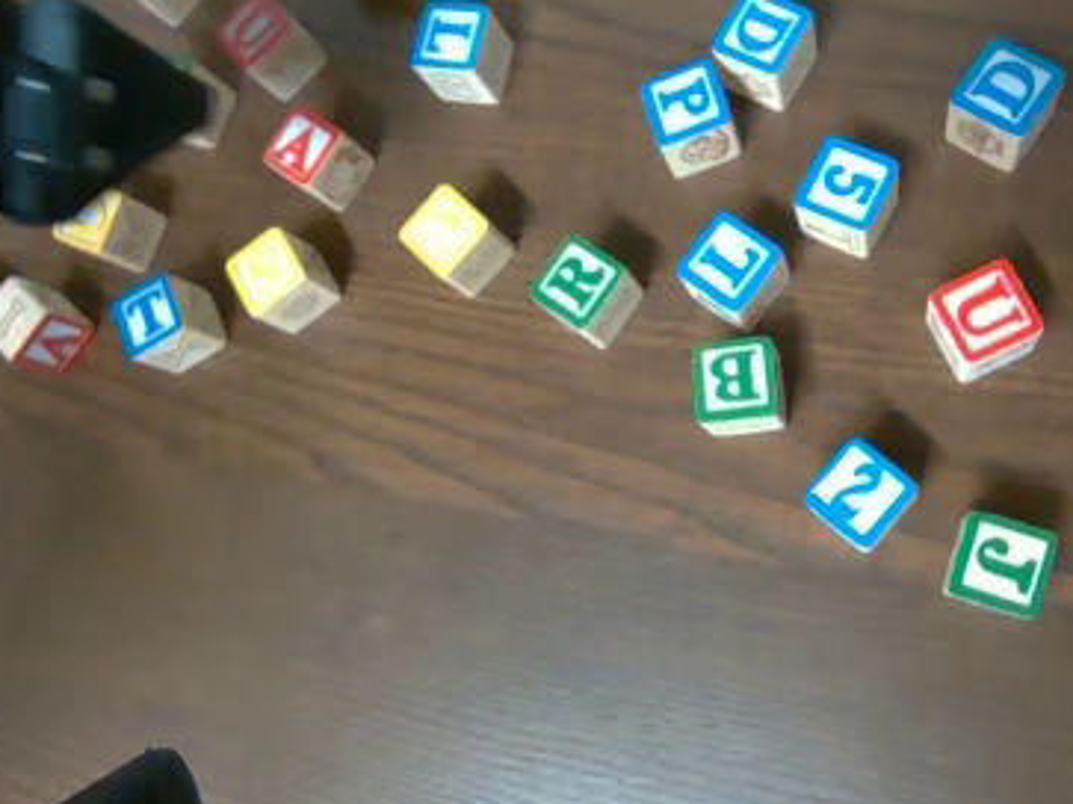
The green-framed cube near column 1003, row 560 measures 3.2 centimeters across.
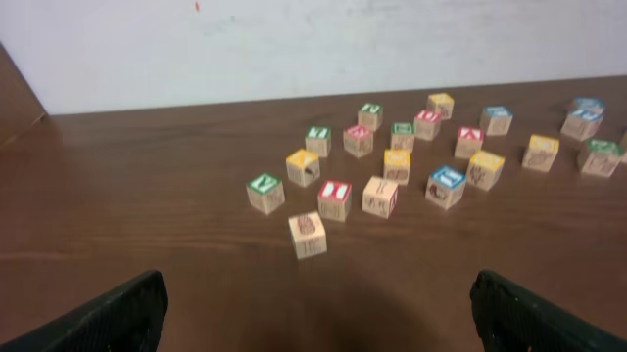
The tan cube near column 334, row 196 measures 3.5 centimeters across.
